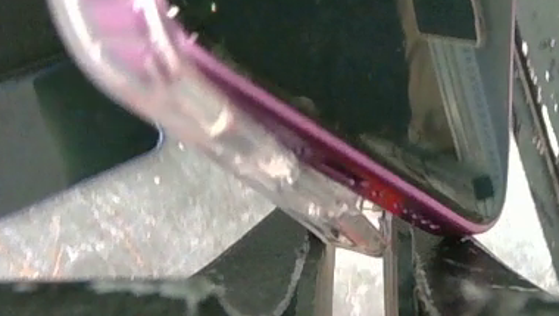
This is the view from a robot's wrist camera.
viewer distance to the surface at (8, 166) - 0.408 metres
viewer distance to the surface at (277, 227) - 0.101 metres
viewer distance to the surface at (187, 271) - 0.414 metres
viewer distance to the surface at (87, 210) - 0.413 metres
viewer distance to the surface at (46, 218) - 0.416 metres
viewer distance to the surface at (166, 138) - 0.404 metres
